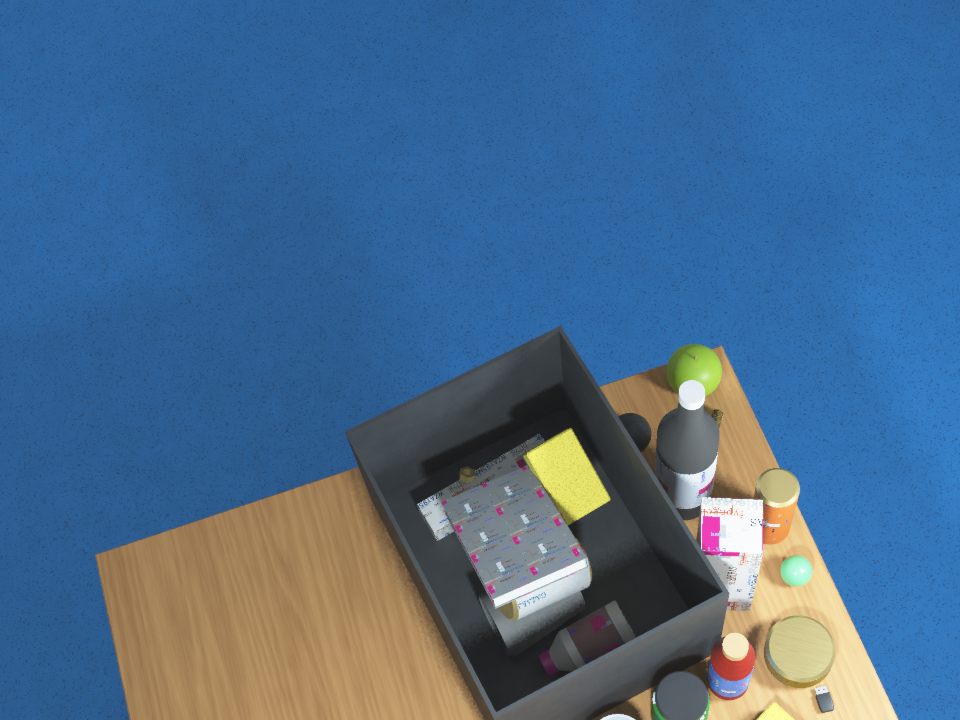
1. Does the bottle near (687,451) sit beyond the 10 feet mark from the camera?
No
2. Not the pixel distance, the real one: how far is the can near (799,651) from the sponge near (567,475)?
~1.2 feet
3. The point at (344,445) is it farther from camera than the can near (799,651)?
Yes
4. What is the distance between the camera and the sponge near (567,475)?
~6.0 feet
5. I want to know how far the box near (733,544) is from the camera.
~5.6 feet
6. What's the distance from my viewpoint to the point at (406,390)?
~10.1 feet
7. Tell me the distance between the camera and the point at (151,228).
~10.9 feet
